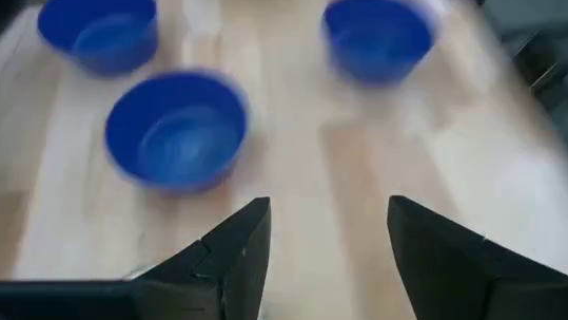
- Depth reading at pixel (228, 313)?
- 0.063 m, roughly.
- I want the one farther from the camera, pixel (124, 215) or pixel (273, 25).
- pixel (273, 25)
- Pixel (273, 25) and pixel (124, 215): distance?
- It's about 0.274 m.
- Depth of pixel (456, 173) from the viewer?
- It's roughly 0.317 m from the lens.
